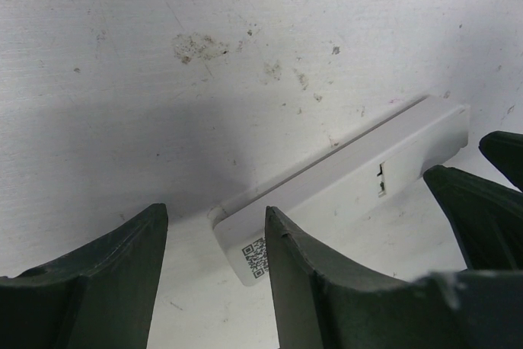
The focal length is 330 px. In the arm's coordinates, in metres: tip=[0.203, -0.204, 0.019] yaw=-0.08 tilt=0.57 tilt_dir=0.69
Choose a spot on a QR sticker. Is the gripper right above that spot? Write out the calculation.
QR sticker: at (253, 252)
Spot straight below the gripper: (205, 196)
Offset right in the image ≈ 0.016 m
Offset up in the image ≈ -0.023 m
Image right, in the arm's axes = (cos(yaw), sin(yaw)) = (cos(-0.08), sin(-0.08)) = (0.997, -0.080)
Image up, in the arm's axes = (-sin(yaw), cos(yaw)) = (0.080, 0.997)
Move = offset right × image right + offset up × image up = 0.016 × (0.997, -0.080) + (-0.023) × (0.080, 0.997) = (0.014, -0.024) m
Target = tip + move = (0.203, -0.204) + (0.014, -0.024) = (0.217, -0.228) m
Length of the move = √(0.014² + (-0.024)²) = 0.028 m
Lined up (within 0.02 m)? 0.028 ≥ 0.02, so no
